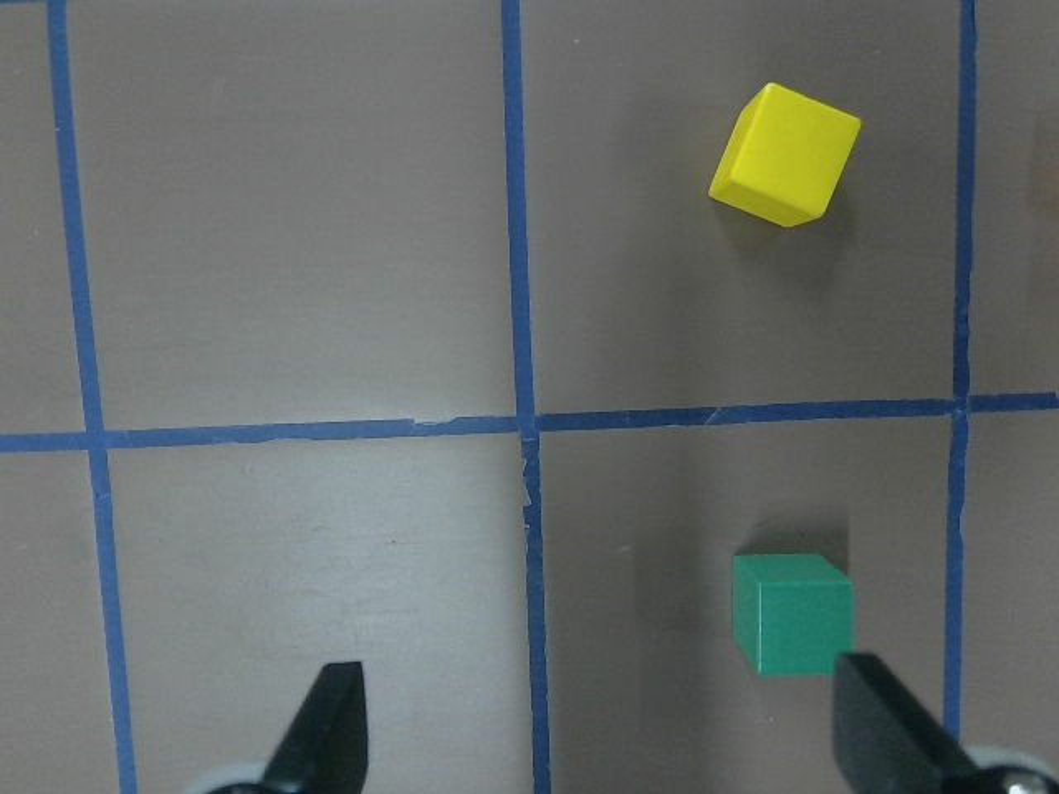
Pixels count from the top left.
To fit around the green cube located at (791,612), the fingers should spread 6.4 cm.
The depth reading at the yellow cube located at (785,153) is 36.3 cm.
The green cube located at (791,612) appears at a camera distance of 38.9 cm.
